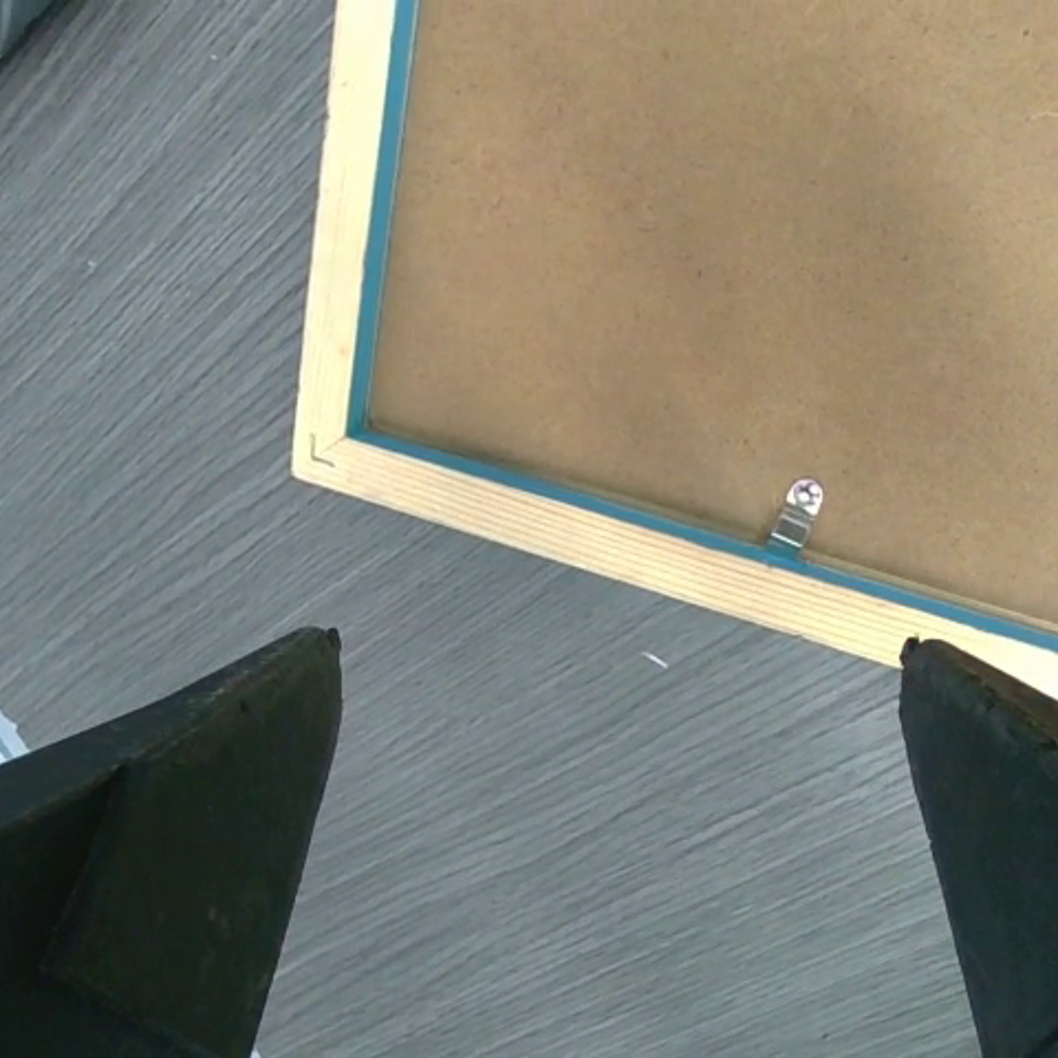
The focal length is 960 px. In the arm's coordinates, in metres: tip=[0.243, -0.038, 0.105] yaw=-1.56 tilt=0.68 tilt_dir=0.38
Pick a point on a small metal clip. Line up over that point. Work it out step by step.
Small metal clip: at (787, 541)
Where the gripper would land: (731, 520)
Offset right in the picture ≈ 0.014 m
Offset up in the picture ≈ -0.004 m
Picture right, in the arm's axes = (cos(yaw), sin(yaw)) = (cos(-1.56), sin(-1.56)) = (0.011, -1.000)
Picture up, in the arm's axes = (-sin(yaw), cos(yaw)) = (1.000, 0.011)
Move = offset right × picture right + offset up × picture up = 0.014 × (0.011, -1.000) + (-0.004) × (1.000, 0.011) = (-0.004, -0.014) m
New position = tip + move = (0.243, -0.038) + (-0.004, -0.014) = (0.239, -0.052) m
Length of the move = √((-0.004)² + (-0.014)²) = 0.015 m
Lined up before moving (within 0.02 m)? 0.015 < 0.02, so yes
